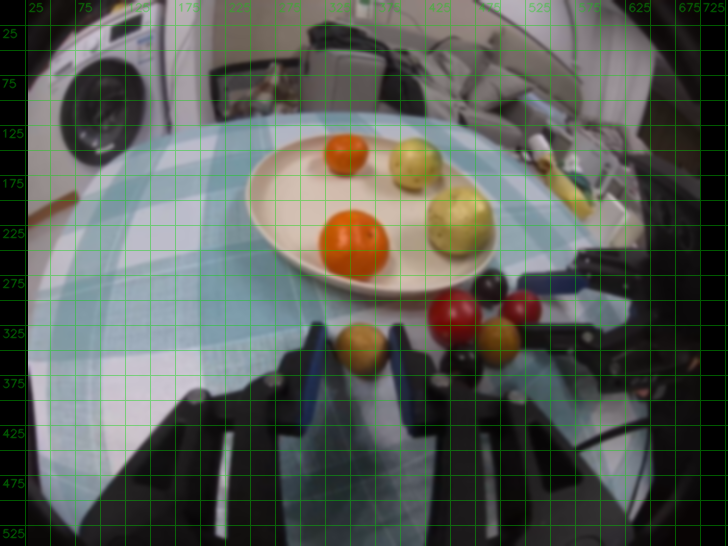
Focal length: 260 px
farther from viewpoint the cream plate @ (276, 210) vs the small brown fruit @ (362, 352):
the cream plate
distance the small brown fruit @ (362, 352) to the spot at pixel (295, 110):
1.400m
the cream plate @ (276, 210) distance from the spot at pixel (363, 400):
0.143m
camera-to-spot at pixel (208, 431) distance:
0.055m
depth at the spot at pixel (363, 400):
0.114m
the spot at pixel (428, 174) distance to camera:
0.207m
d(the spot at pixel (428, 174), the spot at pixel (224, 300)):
0.184m
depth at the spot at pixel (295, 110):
1.171m
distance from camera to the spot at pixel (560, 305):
0.173m
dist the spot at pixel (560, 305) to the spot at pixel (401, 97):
0.918m
